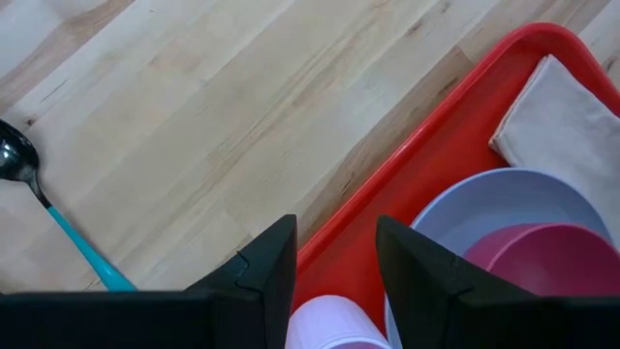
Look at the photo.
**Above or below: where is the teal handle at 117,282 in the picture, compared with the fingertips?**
Below

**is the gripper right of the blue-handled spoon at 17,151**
Yes

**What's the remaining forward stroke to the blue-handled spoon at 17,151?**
Roughly 13.7 centimetres

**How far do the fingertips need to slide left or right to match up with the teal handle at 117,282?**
17.9 centimetres left

